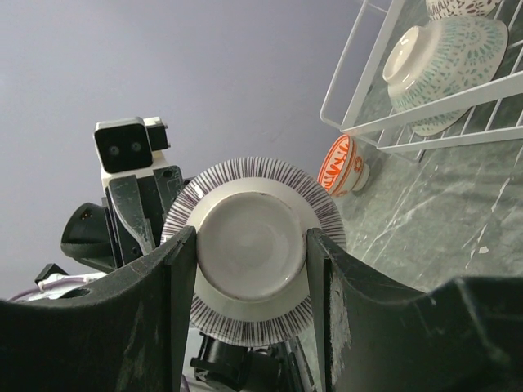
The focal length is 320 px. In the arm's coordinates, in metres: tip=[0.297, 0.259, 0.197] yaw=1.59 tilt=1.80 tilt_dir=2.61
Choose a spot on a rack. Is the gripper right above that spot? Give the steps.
Rack: at (505, 89)
Where the gripper would land: (260, 229)
Error right in the image ≈ 0.109 m
Error up in the image ≈ 0.031 m
Image right, in the arm's axes = (cos(yaw), sin(yaw)) = (cos(1.59), sin(1.59)) = (-0.019, 1.000)
Image up, in the arm's axes = (-sin(yaw), cos(yaw)) = (-1.000, -0.019)
Move = error right * image right + error up * image up = 0.109 * (-0.019, 1.000) + 0.031 * (-1.000, -0.019) = (-0.033, 0.108) m
New position = tip + move = (0.297, 0.259) + (-0.033, 0.108) = (0.264, 0.367) m
Distance to move = sqrt((-0.033)^2 + 0.108^2) = 0.113 m
Lined up (within 0.02 m)? 0.113 >= 0.02, so no
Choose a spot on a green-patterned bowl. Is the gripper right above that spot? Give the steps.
Green-patterned bowl: at (442, 59)
Where the gripper would land: (260, 229)
Error right in the image ≈ 0.144 m
Error up in the image ≈ 0.149 m
Image right, in the arm's axes = (cos(yaw), sin(yaw)) = (cos(1.59), sin(1.59)) = (-0.019, 1.000)
Image up, in the arm's axes = (-sin(yaw), cos(yaw)) = (-1.000, -0.019)
Move = error right * image right + error up * image up = 0.144 * (-0.019, 1.000) + 0.149 * (-1.000, -0.019) = (-0.152, 0.141) m
New position = tip + move = (0.297, 0.259) + (-0.152, 0.141) = (0.145, 0.400) m
Distance to move = sqrt((-0.152)^2 + 0.141^2) = 0.207 m
Lined up (within 0.02 m)? 0.207 >= 0.02, so no
